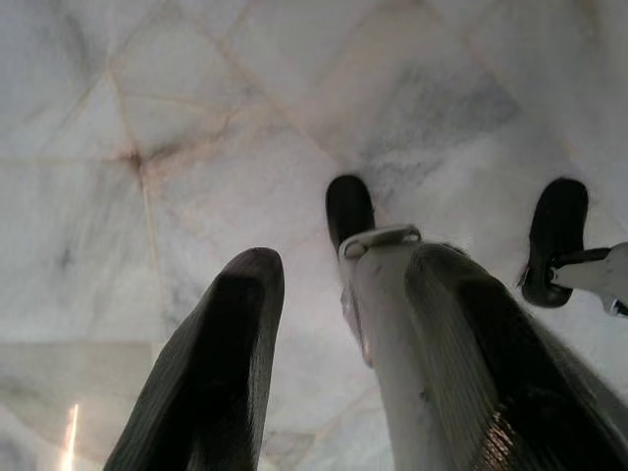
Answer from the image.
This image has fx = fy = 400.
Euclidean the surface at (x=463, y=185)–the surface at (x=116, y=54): 58.1 cm
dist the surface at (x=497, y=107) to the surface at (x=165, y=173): 52.8 cm
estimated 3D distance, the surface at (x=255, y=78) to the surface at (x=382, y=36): 19.9 cm
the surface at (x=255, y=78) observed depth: 60.5 cm
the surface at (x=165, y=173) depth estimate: 64.2 cm
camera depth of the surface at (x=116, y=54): 61.5 cm
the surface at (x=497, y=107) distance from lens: 59.1 cm
